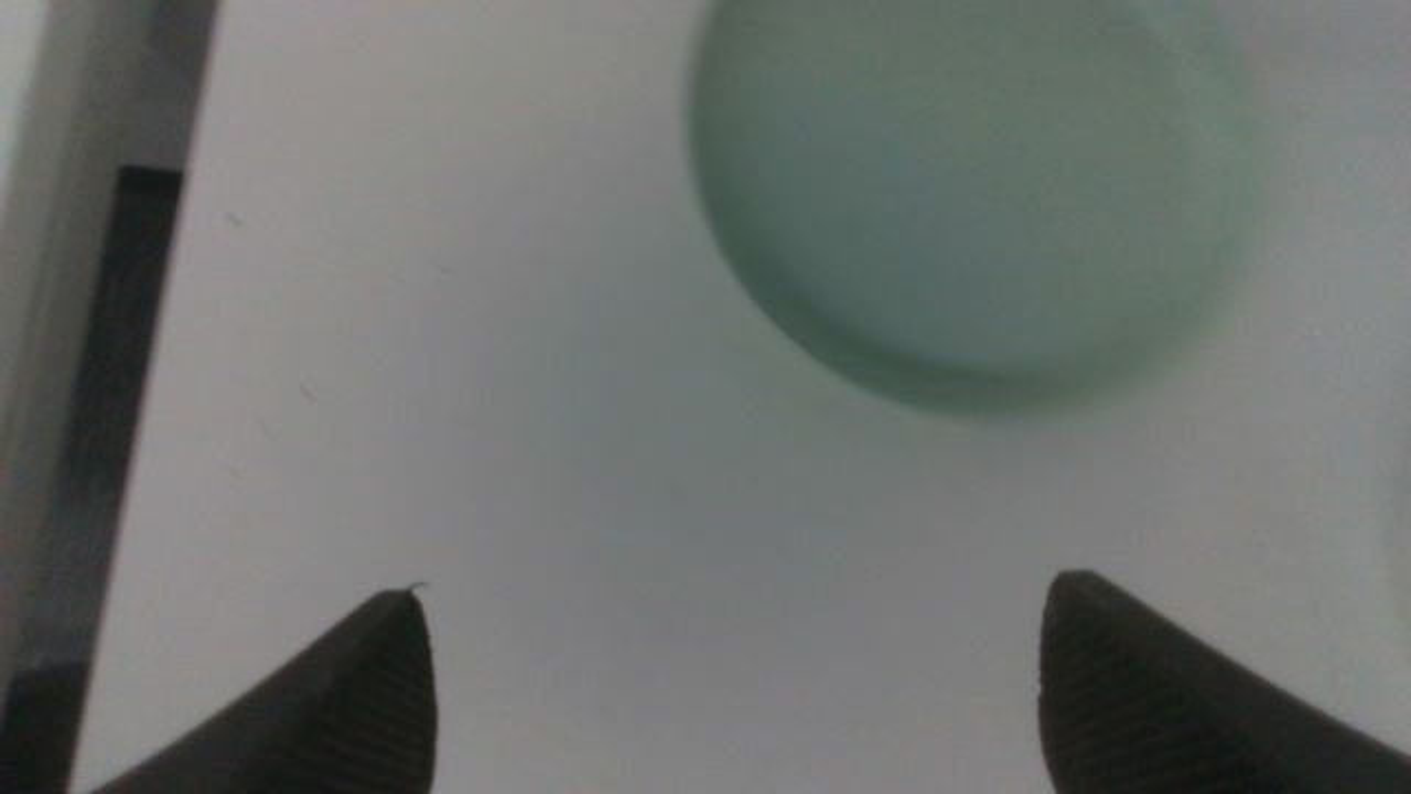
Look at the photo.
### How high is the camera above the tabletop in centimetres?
31.9

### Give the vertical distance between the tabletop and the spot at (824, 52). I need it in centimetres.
0.0

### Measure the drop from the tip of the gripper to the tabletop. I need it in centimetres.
19.6

